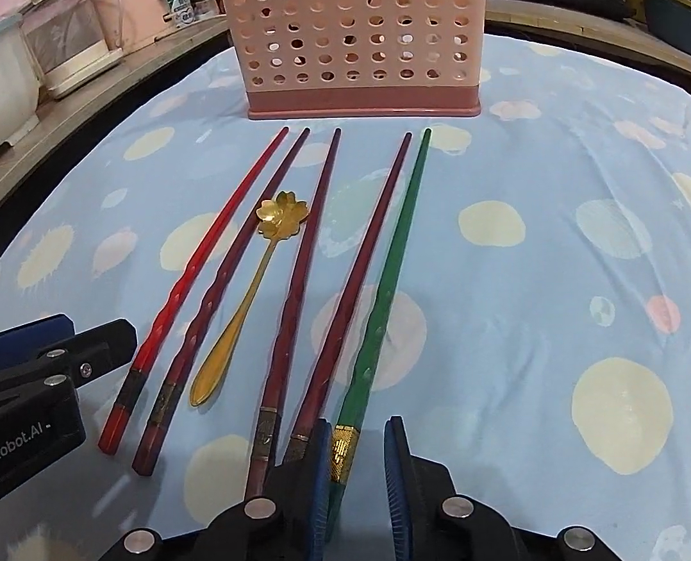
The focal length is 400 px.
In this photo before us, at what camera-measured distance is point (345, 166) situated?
23.8 centimetres

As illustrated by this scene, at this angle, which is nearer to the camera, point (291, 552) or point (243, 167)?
point (291, 552)

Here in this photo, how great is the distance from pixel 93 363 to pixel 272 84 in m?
0.245

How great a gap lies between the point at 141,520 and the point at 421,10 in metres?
0.316

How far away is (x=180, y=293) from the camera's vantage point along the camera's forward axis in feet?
0.608

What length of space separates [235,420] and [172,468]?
0.106 ft

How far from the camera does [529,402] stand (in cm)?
12.7

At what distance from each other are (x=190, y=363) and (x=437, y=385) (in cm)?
10.2

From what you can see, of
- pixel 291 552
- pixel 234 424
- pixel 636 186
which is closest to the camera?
pixel 291 552

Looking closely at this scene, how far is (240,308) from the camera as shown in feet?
0.574

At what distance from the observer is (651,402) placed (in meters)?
0.116

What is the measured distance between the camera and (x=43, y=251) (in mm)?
247

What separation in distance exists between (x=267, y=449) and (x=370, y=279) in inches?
3.33

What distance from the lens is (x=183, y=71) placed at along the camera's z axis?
0.515 meters

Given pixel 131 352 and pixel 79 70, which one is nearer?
pixel 131 352

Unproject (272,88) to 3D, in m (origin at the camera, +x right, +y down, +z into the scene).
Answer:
(-0.057, -0.152, 0.284)

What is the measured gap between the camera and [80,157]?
381mm

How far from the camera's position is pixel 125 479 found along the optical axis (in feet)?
0.415

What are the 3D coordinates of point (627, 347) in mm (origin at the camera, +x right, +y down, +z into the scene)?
(117, 24, 133)

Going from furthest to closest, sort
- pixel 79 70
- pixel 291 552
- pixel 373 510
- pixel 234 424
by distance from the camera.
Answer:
pixel 79 70 > pixel 234 424 > pixel 373 510 > pixel 291 552

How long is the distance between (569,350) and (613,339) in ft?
0.076

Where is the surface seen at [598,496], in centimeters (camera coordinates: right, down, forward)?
(8.6, 7.0, 9.9)
